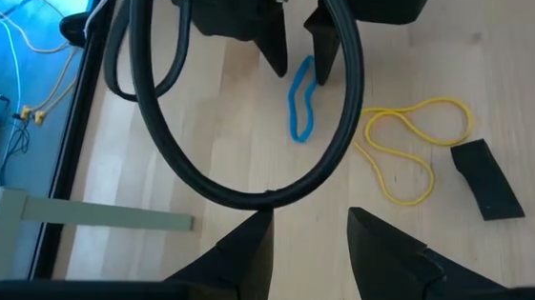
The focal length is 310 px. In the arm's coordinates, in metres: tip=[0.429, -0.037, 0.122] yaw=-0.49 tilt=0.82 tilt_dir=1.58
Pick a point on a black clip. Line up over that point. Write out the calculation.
Black clip: pixel (487, 179)
Where the gripper would land: (380, 250)
Error right in the image ≈ 0.070 m
Error up in the image ≈ 0.035 m
Image right, in the arm's axes = (cos(yaw), sin(yaw)) = (cos(-0.49), sin(-0.49)) = (0.882, -0.471)
Image up, in the arm's axes = (-sin(yaw), cos(yaw)) = (0.471, 0.882)
Move = error right × image right + error up × image up = 0.070 × (0.882, -0.471) + 0.035 × (0.471, 0.882) = (0.078, -0.002) m
New position = tip + move = (0.429, -0.037) + (0.078, -0.002) = (0.507, -0.039) m
Distance to move = √(0.078² + (-0.002)²) = 0.078 m
Lined up already (within 0.02 m)? 0.078 ≥ 0.02, so no
